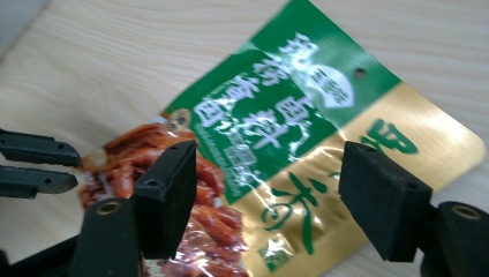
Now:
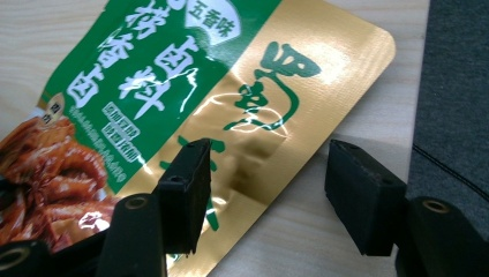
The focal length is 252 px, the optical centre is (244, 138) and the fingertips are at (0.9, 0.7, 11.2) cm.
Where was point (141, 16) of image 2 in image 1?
[266, 67]
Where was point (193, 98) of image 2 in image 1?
[305, 145]
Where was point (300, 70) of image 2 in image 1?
[400, 147]
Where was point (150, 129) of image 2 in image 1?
[265, 161]
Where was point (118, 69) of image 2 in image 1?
[243, 105]
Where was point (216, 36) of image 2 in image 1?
[330, 100]
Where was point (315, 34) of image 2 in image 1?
[418, 123]
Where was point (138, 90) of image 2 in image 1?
[259, 126]
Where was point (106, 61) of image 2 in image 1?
[233, 95]
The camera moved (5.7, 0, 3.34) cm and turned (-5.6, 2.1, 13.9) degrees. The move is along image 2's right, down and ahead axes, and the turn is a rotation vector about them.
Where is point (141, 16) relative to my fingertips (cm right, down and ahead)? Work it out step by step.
Match in image 1: (266, 67)
Lens distortion: small
Without the rotation = (266, 67) rotated by (5.6, -2.1, -13.9) degrees = (236, 38)
Shift in x = 236 - 141 = 95 px
Pixels from centre = 236 - 244 = -8 px
Depth = (focal length * move right - pixels from centre * move ahead) / shift = (252 * 5.7 - (-8) * 3.34) / 95 = (1436.4 - (-26.72)) / 95 = 1463.12 / 95 = 15.4 cm
Right of the camera = (x - centre x) * depth / focal length = (141 - 244) * 15.4 / 252 = -6.3 cm
Down from the camera = (y - centre y) * depth / focal length = (16 - 138) * 15.4 / 252 = -7.5 cm
Offset = (right, down, depth) - fingertips = (-6.3, -7.5, 15.4) - (0.9, 0.7, 11.2) = (-7.2, -8.2, 4.2) cm
Between the fingers? no
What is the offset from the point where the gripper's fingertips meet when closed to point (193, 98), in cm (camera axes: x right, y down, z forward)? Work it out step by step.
Match in image 1: (305, 145)
Lens distortion: small
Without the rotation = (305, 145) rotated by (5.6, -2.1, -13.9) degrees = (293, 107)
Shift in x = 293 - 193 = 100 px
Pixels from centre = 293 - 244 = 49 px
Depth = (focal length * move right - pixels from centre * move ahead) / shift = (252 * 5.7 - 49 * 3.34) / 100 = (1436.4 - 163.66) / 100 = 1272.74 / 100 = 12.7 cm
Right of the camera = (x - centre x) * depth / focal length = (193 - 244) * 12.7 / 252 = -2.6 cm
Down from the camera = (y - centre y) * depth / focal length = (98 - 138) * 12.7 / 252 = -2.0 cm
Offset = (right, down, depth) - fingertips = (-2.6, -2.0, 12.7) - (0.9, 0.7, 11.2) = (-3.5, -2.7, 1.5) cm
Between the fingers? no
